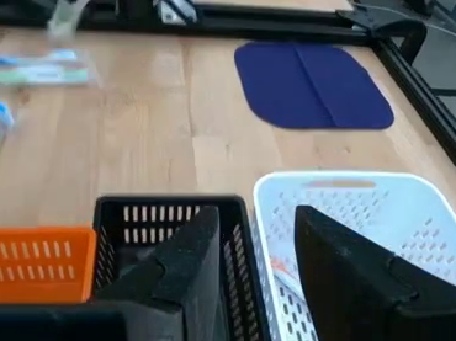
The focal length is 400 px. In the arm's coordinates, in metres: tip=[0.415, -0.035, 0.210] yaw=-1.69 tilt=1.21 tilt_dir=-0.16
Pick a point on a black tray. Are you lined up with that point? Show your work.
Black tray: at (136, 219)
Going straight down, the gripper lands: below the image
Gap right in the image ≈ -0.054 m
Gap up in the image ≈ 0.126 m
Image right, in the arm's axes = (cos(yaw), sin(yaw)) = (cos(-1.69), sin(-1.69)) = (-0.119, -0.993)
Image up, in the arm's axes = (-sin(yaw), cos(yaw)) = (0.993, -0.119)
Move = gap right × image right + gap up × image up = -0.054 × (-0.119, -0.993) + 0.126 × (0.993, -0.119) = (0.132, 0.039) m
Target = tip + move = (0.415, -0.035) + (0.132, 0.039) = (0.547, 0.004) m
Distance to move = √(0.132² + 0.039²) = 0.138 m
Lined up (within 0.02 m)? 0.138 ≥ 0.02, so no
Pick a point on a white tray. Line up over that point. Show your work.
White tray: at (391, 206)
Going straight down, the gripper lands: below the image
Gap right in the image ≈ 0.149 m
Gap up in the image ≈ 0.145 m
Image right, in the arm's axes = (cos(yaw), sin(yaw)) = (cos(-1.69), sin(-1.69)) = (-0.119, -0.993)
Image up, in the arm's axes = (-sin(yaw), cos(yaw)) = (0.993, -0.119)
Move = gap right × image right + gap up × image up = 0.149 × (-0.119, -0.993) + 0.145 × (0.993, -0.119) = (0.126, -0.165) m
Target = tip + move = (0.415, -0.035) + (0.126, -0.165) = (0.541, -0.200) m
Distance to move = √(0.126² + (-0.165)²) = 0.208 m
Lined up before moving (within 0.02 m)? 0.208 ≥ 0.02, so no
